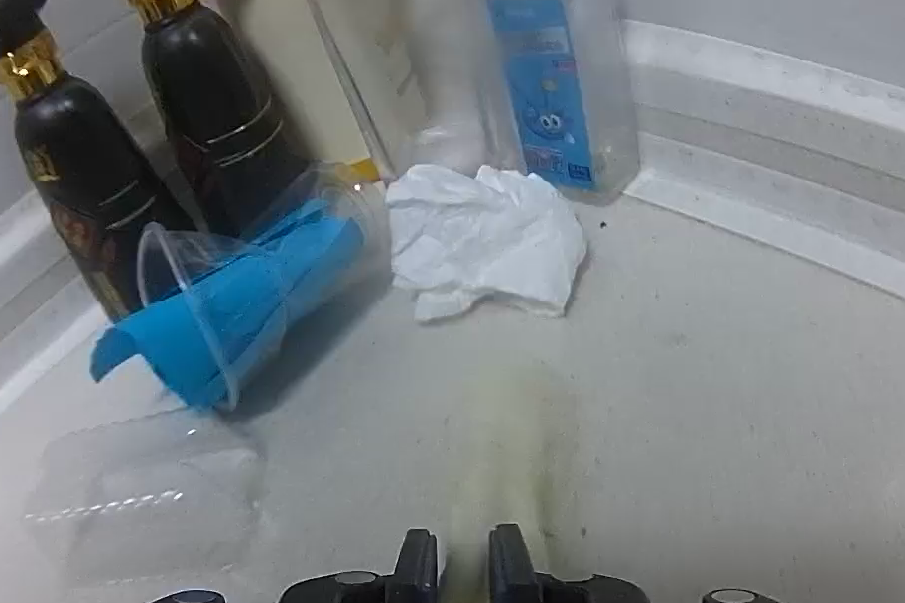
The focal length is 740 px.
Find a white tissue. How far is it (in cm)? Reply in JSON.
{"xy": [503, 234], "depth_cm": 23.5}
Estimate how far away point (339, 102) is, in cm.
28.8
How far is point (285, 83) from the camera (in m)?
0.28
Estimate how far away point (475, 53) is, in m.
0.25
